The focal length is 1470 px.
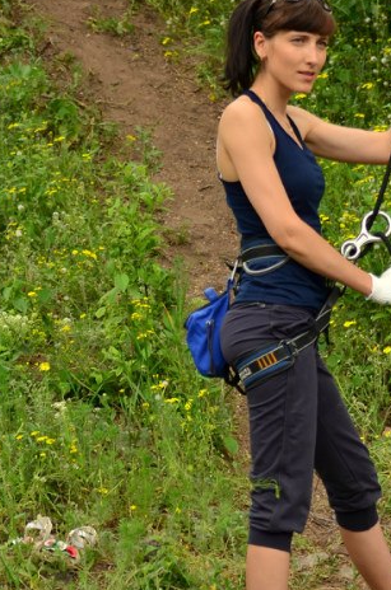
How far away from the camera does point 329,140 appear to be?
4.34 m

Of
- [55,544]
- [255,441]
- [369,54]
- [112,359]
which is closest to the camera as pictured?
[255,441]

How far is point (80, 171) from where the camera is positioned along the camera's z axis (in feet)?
24.3

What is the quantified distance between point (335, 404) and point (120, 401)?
1.81 m

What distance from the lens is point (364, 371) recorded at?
5996 millimetres

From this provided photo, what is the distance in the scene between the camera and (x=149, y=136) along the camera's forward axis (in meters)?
8.01

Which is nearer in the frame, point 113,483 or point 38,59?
point 113,483

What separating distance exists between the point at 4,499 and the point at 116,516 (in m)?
0.40

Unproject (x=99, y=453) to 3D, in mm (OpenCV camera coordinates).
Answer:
(-355, 589, 5472)

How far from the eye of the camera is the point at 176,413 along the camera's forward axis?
5693 mm

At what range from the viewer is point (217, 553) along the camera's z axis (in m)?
5.07

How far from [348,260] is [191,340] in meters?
0.51

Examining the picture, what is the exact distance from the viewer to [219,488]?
5.35m

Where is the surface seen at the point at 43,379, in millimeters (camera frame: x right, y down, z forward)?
(-602, 338, 5881)

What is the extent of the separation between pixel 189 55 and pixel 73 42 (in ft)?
2.28

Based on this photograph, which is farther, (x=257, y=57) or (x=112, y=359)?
(x=112, y=359)

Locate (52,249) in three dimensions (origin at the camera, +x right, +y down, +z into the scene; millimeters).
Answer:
(-636, -201, 6623)

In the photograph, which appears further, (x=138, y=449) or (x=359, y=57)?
(x=359, y=57)

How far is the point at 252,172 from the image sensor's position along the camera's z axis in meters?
3.91

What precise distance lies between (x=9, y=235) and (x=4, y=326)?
30.8 inches

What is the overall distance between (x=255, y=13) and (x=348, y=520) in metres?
1.50

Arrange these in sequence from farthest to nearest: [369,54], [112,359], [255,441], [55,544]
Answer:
1. [369,54]
2. [112,359]
3. [55,544]
4. [255,441]

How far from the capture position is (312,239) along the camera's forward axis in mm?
3954
